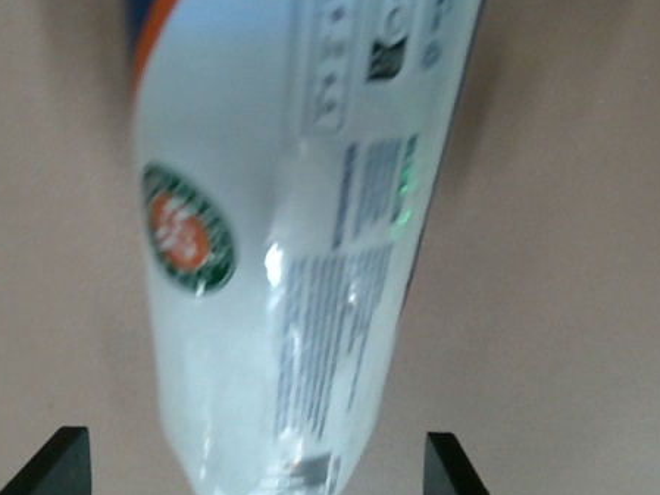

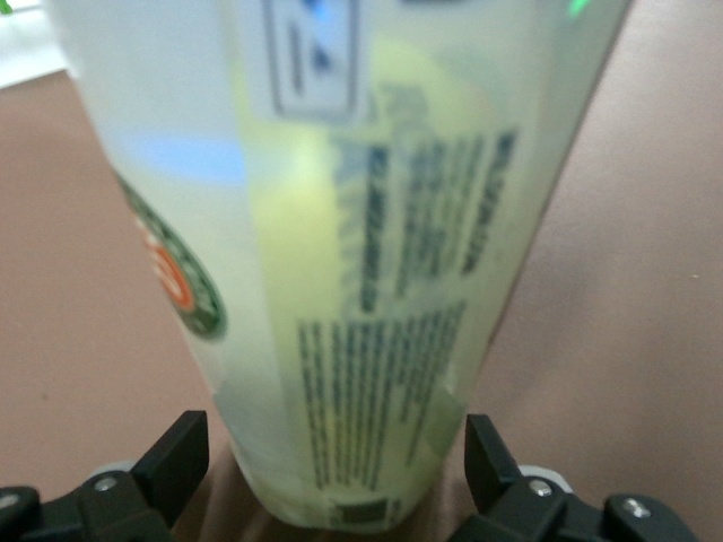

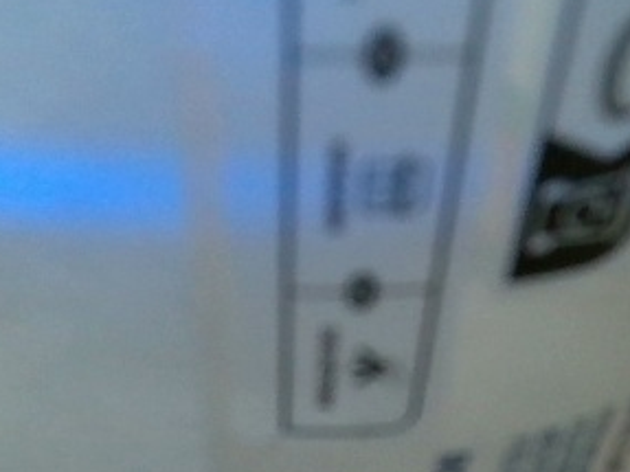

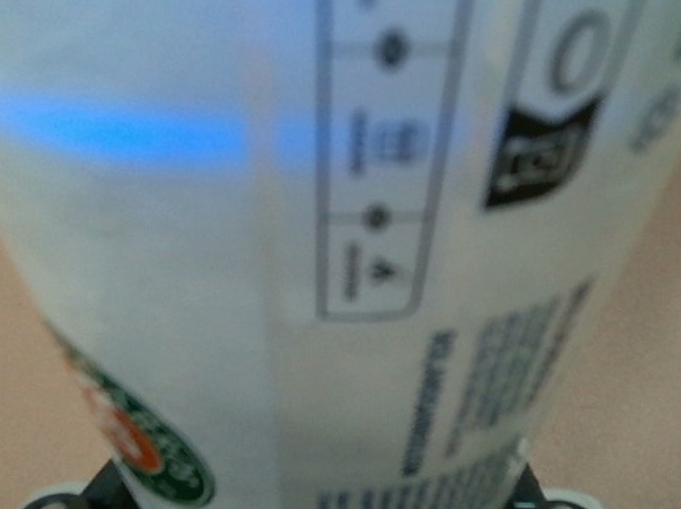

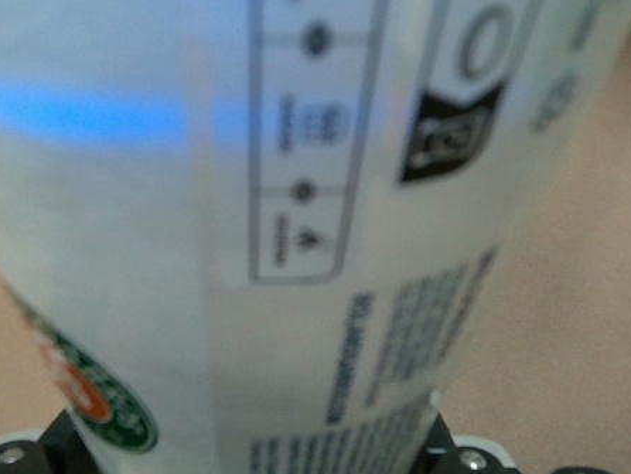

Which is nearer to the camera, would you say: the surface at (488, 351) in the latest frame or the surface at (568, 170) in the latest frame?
the surface at (488, 351) in the latest frame

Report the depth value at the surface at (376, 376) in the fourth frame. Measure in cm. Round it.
approx. 6 centimetres

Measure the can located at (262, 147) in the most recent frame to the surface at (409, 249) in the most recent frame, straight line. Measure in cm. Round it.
approx. 2 centimetres

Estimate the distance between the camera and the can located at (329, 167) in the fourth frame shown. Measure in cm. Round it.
approx. 5 centimetres

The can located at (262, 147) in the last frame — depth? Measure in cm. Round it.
approx. 5 centimetres

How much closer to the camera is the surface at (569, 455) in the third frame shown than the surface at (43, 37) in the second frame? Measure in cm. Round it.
38 centimetres

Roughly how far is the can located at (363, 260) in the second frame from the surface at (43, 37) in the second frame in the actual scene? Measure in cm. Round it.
approx. 55 centimetres

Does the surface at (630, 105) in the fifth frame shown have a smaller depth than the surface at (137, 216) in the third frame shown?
no

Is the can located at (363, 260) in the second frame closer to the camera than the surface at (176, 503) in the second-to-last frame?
yes

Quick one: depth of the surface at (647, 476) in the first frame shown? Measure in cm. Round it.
approx. 31 centimetres

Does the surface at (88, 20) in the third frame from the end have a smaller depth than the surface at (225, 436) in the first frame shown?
yes

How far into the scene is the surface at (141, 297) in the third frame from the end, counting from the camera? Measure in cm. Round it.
approx. 5 centimetres

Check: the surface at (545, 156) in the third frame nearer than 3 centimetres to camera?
no

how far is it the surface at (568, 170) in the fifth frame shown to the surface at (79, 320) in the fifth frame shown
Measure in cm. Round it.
approx. 28 centimetres

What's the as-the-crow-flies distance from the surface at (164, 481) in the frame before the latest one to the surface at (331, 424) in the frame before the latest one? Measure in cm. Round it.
approx. 3 centimetres

